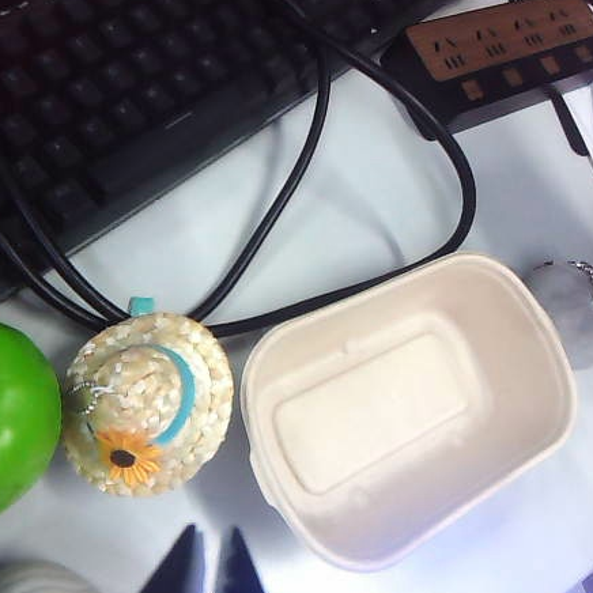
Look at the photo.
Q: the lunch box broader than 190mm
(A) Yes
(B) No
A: (B) No
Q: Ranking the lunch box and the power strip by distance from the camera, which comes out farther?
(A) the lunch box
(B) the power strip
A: (B) the power strip
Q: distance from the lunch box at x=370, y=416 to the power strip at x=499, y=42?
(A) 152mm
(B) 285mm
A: (B) 285mm
